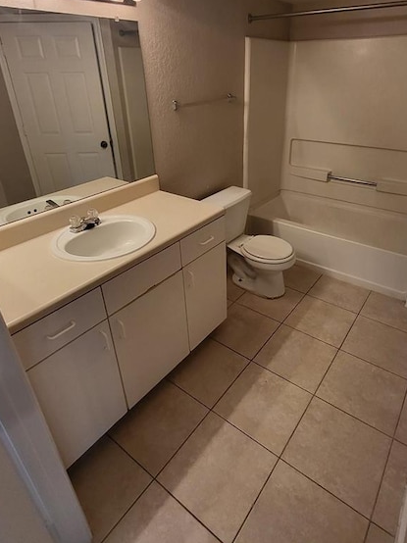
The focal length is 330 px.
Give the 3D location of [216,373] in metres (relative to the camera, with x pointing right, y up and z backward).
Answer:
(0.08, -0.55, -1.90)

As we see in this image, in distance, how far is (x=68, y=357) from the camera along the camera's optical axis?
4.10ft

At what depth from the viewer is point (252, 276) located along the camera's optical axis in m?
2.47

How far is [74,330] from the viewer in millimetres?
1229

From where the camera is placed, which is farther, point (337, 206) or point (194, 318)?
point (337, 206)

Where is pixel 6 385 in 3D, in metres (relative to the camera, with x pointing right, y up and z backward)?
(-0.45, -0.25, -0.83)

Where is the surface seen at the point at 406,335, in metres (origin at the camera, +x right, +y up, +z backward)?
(1.29, -0.39, -2.03)

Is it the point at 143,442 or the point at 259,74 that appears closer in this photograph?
the point at 143,442

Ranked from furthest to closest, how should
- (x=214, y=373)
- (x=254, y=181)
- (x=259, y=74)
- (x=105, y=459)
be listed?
(x=254, y=181), (x=259, y=74), (x=214, y=373), (x=105, y=459)

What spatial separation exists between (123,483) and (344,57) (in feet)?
10.1

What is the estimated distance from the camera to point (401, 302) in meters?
2.29

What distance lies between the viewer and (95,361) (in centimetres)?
136

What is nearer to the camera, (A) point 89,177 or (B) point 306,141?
(A) point 89,177

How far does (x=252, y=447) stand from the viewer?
5.13 feet

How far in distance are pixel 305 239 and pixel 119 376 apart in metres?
1.78

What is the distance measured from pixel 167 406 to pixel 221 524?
56 cm

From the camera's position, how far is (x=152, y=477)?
1502mm

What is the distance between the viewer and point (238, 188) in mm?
2442

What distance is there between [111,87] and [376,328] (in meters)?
2.12

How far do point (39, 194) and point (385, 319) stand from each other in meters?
2.18

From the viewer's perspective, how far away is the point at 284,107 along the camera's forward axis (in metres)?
2.79

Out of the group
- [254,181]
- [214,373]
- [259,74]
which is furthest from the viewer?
[254,181]

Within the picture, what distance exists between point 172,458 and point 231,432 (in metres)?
0.29
